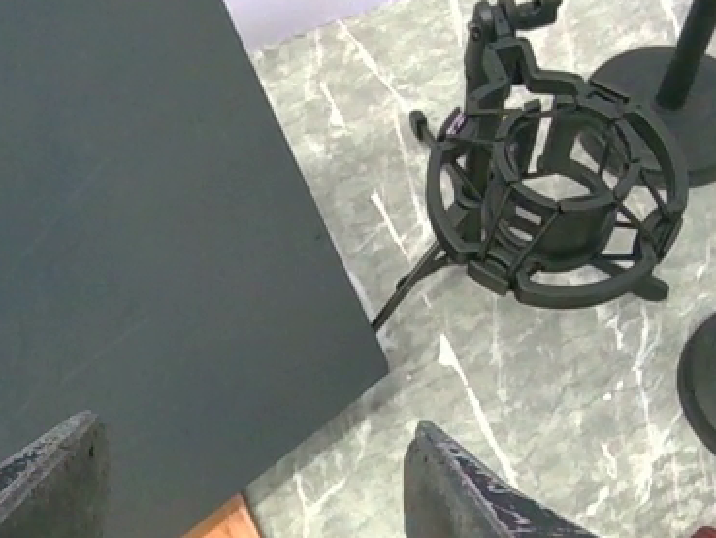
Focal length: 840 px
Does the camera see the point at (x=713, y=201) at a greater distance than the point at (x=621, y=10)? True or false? False
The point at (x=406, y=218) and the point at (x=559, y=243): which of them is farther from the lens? The point at (x=406, y=218) is farther.
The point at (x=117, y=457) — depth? Close to 37.2 cm.
